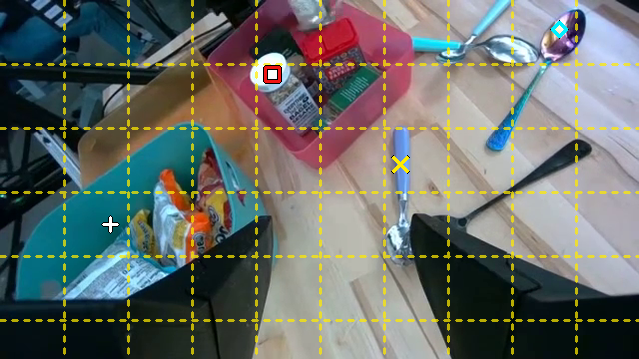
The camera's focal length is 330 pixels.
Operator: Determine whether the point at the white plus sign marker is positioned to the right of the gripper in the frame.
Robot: no
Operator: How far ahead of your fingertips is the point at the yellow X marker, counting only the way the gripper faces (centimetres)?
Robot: 25
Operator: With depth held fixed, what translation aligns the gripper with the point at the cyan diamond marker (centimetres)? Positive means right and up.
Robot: (25, 8)
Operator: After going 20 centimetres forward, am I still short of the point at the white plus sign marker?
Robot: yes
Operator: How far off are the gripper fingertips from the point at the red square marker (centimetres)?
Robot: 28
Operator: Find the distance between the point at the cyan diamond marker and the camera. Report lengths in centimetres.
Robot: 34
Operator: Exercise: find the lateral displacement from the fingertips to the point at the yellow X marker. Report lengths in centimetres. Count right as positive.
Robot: 8
